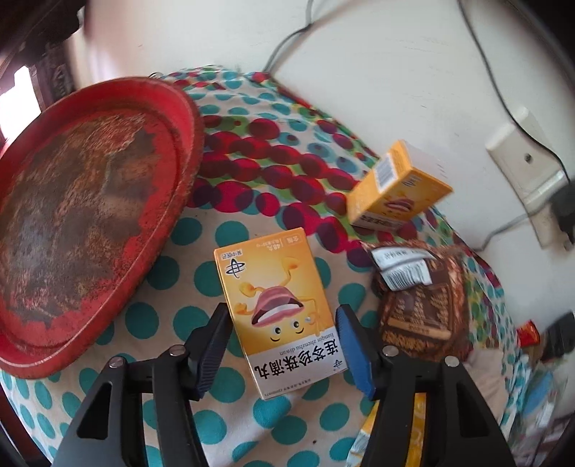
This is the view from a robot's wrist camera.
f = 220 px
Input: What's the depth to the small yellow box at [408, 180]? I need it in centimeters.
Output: Approximately 12.7 centimeters.
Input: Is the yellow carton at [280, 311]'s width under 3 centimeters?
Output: Nope.
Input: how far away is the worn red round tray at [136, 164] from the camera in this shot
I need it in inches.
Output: Approximately 6.3 inches.
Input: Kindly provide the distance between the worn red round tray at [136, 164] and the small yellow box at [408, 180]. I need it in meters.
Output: Approximately 0.225 meters.
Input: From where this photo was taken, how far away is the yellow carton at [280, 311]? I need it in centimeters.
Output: Approximately 11.0 centimeters.
